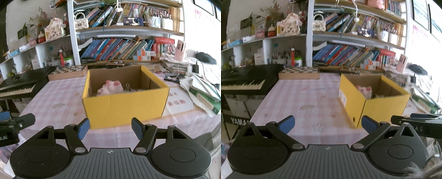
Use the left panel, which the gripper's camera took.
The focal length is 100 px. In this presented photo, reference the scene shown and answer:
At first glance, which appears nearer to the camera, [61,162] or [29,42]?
[61,162]

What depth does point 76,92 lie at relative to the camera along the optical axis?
49.7 centimetres

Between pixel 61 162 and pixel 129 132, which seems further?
pixel 129 132

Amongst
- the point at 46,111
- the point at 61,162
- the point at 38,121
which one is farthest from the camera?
the point at 46,111

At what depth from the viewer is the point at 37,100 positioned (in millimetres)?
453

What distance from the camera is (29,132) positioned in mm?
307

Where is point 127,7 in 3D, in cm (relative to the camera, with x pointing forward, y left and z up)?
(59.2, -13.1, 70.0)

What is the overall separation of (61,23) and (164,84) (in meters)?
0.78

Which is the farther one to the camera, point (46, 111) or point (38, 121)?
point (46, 111)

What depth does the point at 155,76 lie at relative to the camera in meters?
0.32

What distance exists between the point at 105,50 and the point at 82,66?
242mm

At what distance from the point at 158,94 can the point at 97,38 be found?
2.367 ft

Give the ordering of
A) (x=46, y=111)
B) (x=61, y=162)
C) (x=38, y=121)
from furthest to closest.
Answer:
1. (x=46, y=111)
2. (x=38, y=121)
3. (x=61, y=162)

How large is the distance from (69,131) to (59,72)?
711mm

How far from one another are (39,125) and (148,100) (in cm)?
39.1

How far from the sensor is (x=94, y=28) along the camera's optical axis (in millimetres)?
637

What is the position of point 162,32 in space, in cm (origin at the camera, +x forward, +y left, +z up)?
(79.2, -51.0, 62.3)

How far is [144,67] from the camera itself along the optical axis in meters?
0.41

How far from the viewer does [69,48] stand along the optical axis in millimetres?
922

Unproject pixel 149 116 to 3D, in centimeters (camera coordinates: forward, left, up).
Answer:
(30.6, -12.0, -6.9)

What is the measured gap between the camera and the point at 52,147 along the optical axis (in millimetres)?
53

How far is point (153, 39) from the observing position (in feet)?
2.52

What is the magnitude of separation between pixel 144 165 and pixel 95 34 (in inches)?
40.26
